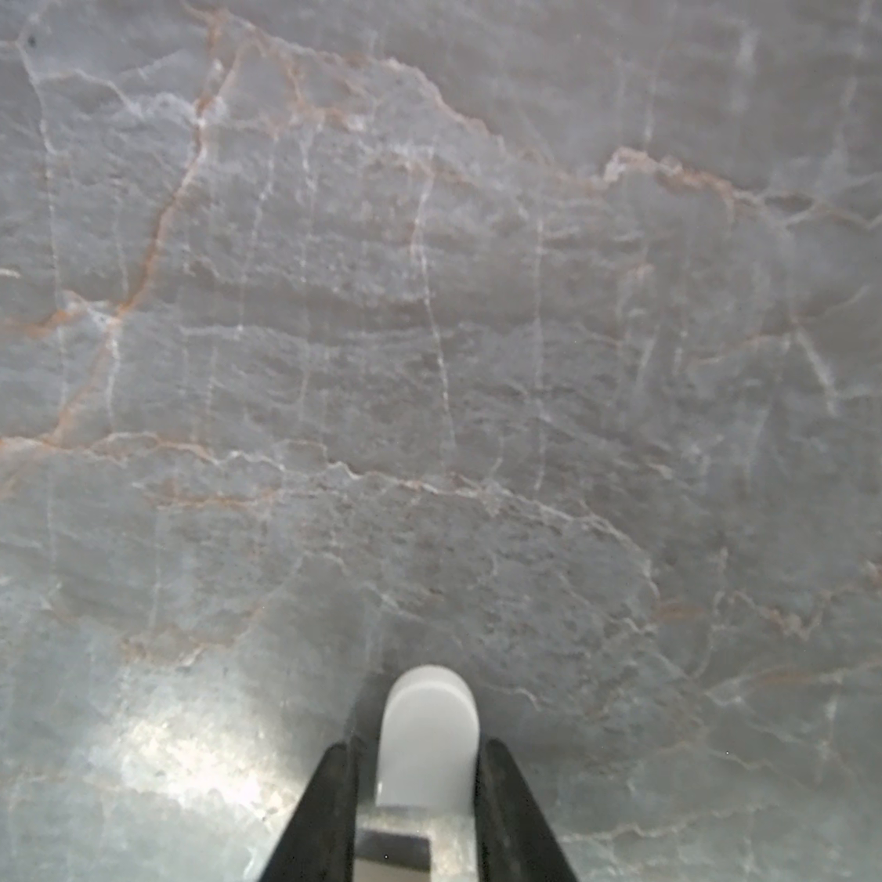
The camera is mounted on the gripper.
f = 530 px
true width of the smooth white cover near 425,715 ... 1.7 centimeters
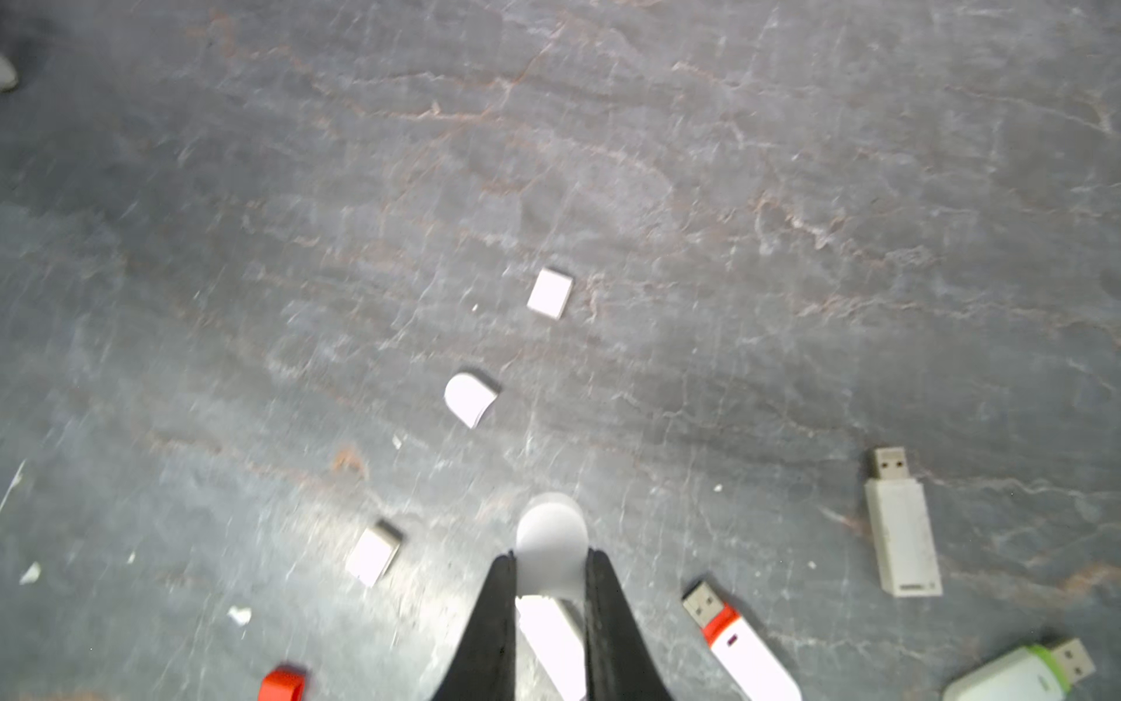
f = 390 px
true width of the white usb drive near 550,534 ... 1.7 centimeters
